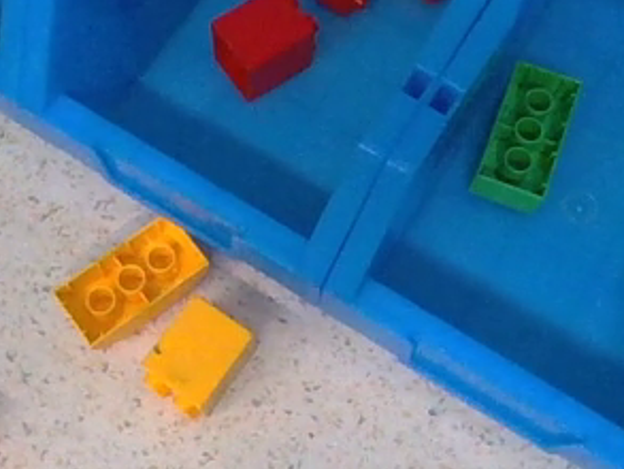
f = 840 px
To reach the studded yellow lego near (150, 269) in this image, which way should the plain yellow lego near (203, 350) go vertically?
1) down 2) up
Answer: 2)
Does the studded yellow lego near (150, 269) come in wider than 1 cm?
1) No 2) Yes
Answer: 2)
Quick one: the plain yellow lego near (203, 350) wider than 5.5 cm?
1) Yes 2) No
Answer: 2)
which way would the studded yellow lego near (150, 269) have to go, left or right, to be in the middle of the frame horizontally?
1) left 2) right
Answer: 2)
